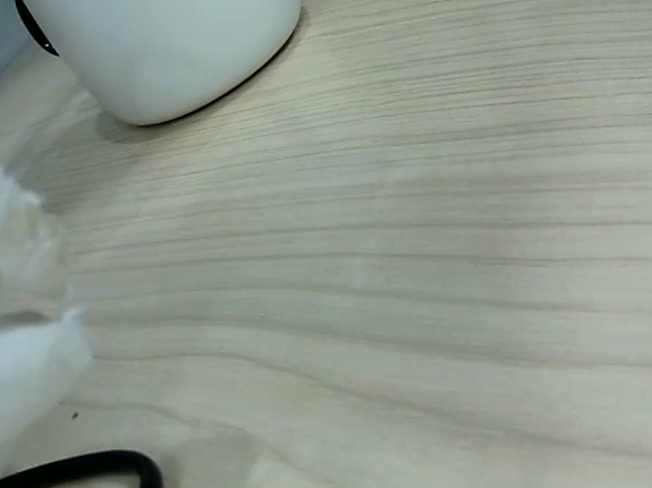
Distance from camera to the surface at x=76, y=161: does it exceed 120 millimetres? no
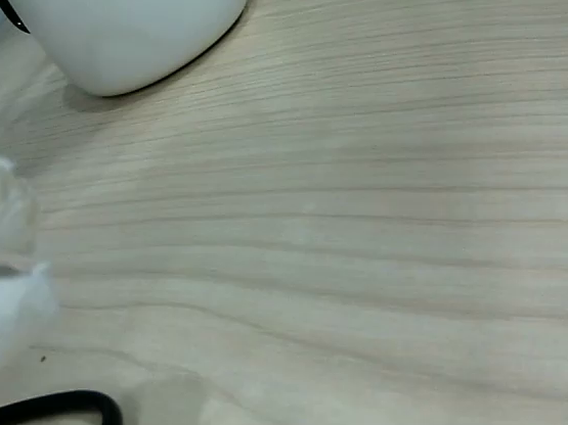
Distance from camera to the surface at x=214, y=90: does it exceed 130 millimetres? no
